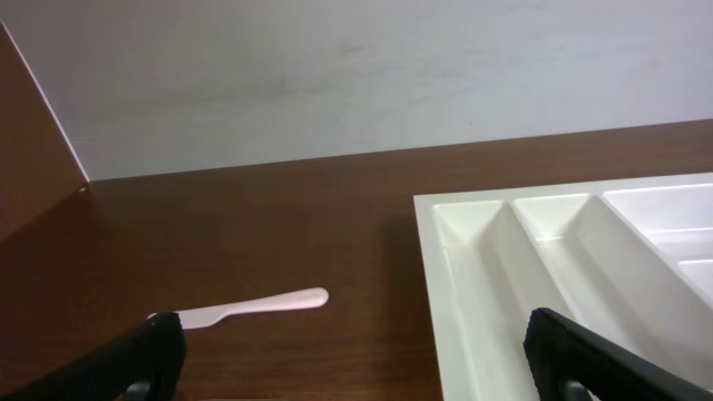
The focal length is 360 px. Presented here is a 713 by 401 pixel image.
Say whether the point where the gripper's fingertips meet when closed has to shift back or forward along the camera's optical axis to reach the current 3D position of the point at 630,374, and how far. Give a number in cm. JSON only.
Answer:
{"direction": "back", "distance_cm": 3.4}

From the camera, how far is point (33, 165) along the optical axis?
21.54 inches

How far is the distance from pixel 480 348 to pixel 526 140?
411 millimetres

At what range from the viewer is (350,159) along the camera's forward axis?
59.4 cm

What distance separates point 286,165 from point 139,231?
234mm

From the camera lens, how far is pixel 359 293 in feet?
1.090

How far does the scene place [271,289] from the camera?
351 millimetres

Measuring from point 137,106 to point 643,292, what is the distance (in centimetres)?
68.4

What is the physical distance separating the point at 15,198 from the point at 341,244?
0.488m

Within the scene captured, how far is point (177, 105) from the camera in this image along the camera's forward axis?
0.574m

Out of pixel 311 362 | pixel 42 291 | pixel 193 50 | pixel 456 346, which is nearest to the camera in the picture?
pixel 456 346

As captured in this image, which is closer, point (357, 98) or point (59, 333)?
point (59, 333)

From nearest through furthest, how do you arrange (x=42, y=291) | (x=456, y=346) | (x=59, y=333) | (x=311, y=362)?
(x=456, y=346) → (x=311, y=362) → (x=59, y=333) → (x=42, y=291)

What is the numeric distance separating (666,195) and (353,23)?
1.397 ft

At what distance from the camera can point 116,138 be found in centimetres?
60.3

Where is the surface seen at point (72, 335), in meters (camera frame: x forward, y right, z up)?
(0.327, -0.261, -0.123)

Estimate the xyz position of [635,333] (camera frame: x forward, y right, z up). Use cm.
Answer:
(26.2, 20.3, -9.7)

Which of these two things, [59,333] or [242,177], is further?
[242,177]

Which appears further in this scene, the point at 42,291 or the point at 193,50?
the point at 193,50

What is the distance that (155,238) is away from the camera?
453 millimetres

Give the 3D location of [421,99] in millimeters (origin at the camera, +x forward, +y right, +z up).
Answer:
(565, 99, 159)

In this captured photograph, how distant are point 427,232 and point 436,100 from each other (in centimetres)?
31.2

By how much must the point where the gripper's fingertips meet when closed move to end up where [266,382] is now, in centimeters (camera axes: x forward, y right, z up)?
(17.0, -6.6, -10.0)

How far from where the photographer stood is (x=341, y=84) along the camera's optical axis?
55.4 centimetres

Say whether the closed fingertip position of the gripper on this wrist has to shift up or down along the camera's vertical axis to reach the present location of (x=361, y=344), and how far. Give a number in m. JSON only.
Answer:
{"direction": "down", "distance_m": 0.079}

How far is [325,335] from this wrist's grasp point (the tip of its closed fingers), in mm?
216

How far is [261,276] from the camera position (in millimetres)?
368
